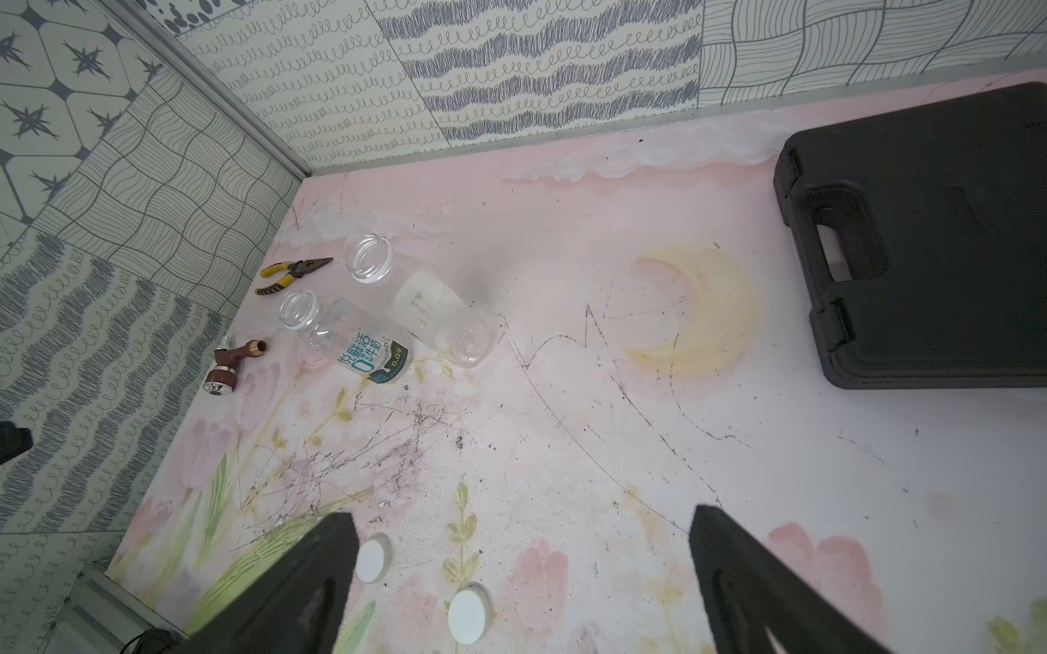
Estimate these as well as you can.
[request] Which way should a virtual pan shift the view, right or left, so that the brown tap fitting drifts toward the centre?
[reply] Left
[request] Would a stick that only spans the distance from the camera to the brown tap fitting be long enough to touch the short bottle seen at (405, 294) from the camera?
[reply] Yes
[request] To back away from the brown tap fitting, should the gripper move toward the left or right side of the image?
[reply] Right
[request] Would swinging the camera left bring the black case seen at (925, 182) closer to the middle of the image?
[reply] No
